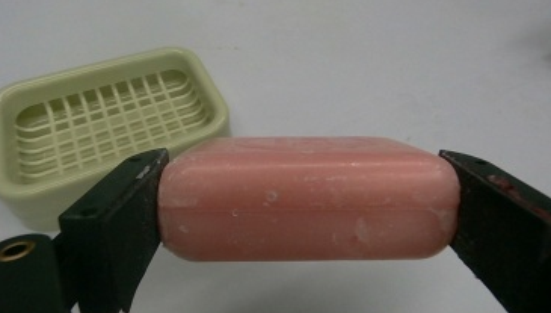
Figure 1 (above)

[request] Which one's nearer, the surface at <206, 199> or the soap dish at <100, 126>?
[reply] the surface at <206, 199>
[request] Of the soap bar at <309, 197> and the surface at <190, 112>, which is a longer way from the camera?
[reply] the surface at <190, 112>
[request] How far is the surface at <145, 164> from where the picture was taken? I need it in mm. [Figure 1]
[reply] 83 millimetres
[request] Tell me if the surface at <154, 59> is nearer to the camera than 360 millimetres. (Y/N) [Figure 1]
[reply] Y
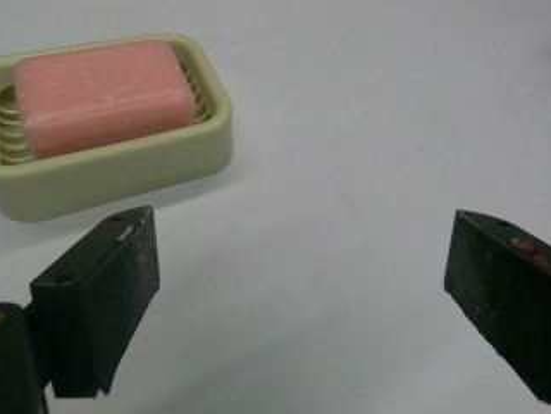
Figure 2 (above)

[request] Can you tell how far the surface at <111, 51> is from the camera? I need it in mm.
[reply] 184 millimetres
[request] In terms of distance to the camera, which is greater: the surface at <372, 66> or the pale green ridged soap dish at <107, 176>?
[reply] the surface at <372, 66>
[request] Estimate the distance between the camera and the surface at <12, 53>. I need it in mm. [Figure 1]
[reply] 245 millimetres
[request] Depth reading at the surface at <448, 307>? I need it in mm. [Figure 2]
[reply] 184 millimetres
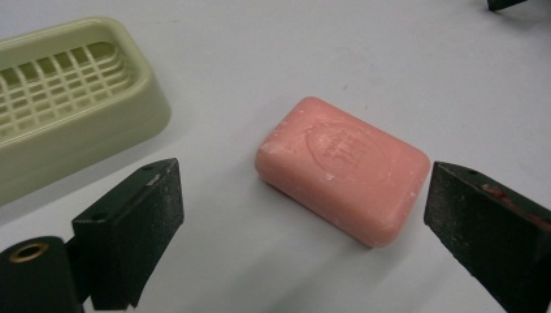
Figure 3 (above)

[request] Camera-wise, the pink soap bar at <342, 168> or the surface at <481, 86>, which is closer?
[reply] the pink soap bar at <342, 168>
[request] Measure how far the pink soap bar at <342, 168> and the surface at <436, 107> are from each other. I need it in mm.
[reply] 114 millimetres
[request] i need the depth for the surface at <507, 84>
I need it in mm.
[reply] 217 millimetres
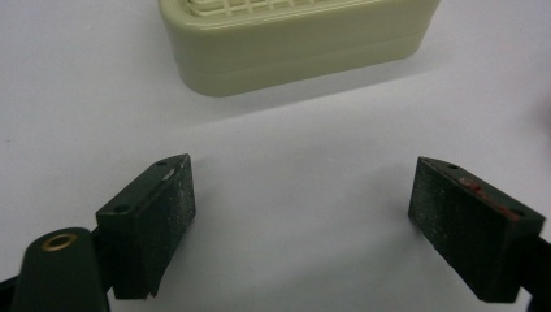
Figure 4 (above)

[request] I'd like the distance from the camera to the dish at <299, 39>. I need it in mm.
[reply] 111 millimetres
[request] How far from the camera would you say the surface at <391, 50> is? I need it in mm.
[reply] 128 millimetres
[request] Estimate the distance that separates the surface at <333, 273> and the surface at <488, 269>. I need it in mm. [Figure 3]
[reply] 75 millimetres
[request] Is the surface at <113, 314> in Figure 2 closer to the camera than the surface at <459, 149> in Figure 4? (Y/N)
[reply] Y
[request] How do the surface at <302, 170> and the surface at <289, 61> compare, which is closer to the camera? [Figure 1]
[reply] the surface at <302, 170>
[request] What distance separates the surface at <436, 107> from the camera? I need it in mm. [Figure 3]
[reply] 198 millimetres
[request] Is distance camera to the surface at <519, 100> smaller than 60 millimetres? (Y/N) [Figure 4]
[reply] N
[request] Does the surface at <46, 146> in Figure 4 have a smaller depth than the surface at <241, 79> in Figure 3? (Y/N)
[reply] Y
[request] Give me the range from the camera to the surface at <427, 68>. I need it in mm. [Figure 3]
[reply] 222 millimetres
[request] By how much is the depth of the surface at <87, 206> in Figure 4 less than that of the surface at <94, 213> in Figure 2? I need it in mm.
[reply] 82 millimetres
